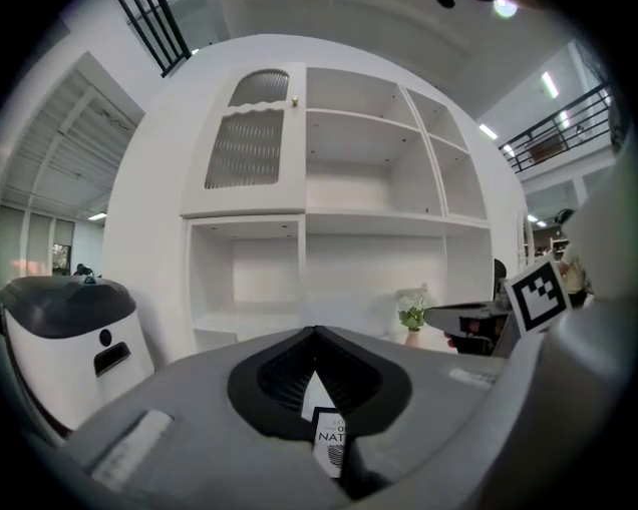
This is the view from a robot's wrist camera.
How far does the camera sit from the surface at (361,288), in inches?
Roughly 23.2 in from the viewpoint.
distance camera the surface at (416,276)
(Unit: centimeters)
I'd say 62.0 cm.
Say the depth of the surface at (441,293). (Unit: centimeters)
It's roughly 63.2 cm from the lens.
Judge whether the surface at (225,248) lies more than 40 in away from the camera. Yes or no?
no
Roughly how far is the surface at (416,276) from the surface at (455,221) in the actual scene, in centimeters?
About 31.9 cm.
